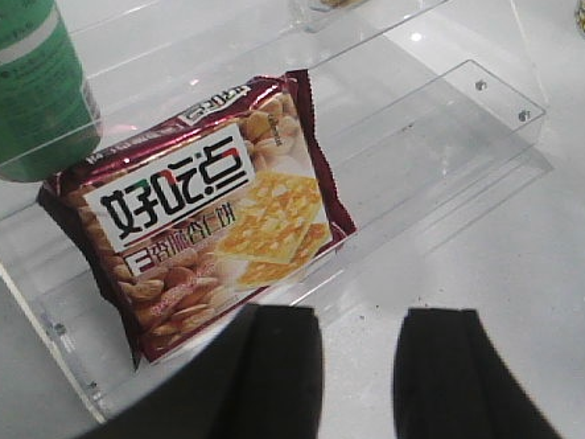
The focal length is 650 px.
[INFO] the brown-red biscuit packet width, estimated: 13.3 centimeters
